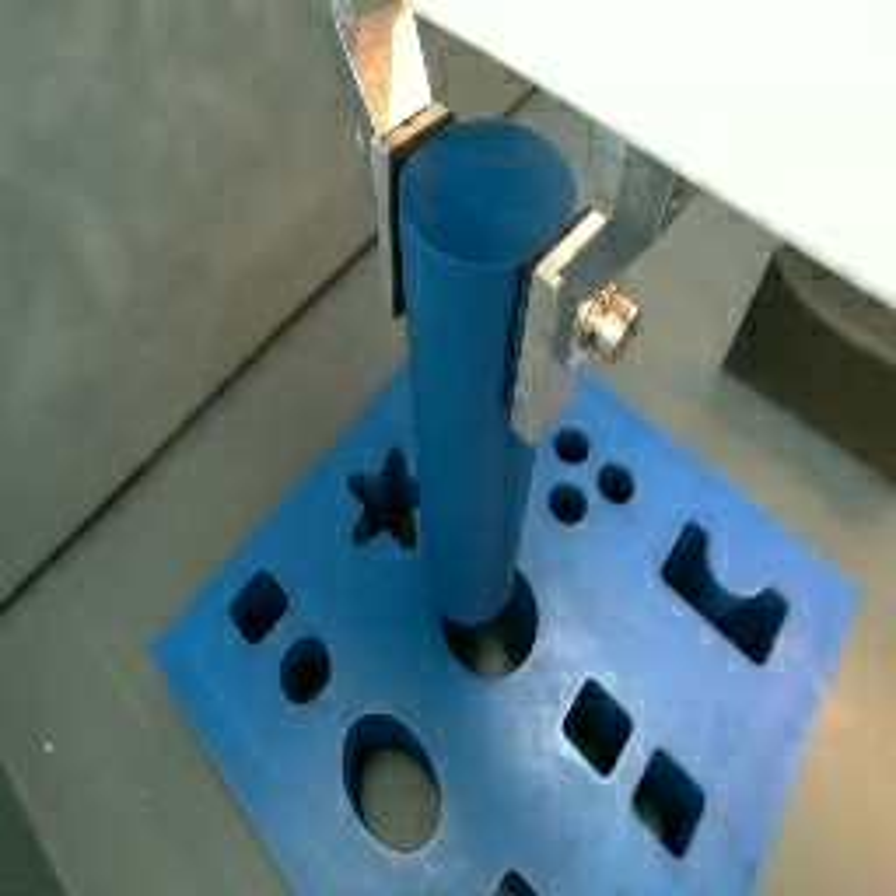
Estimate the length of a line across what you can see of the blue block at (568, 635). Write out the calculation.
True size ≈ 29.8 cm
Opposite edges: (166, 635), (845, 635)
Size in the image = 845 − 166 = 679 px
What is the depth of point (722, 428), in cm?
34.3
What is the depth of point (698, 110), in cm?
7.1
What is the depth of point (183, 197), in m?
0.34
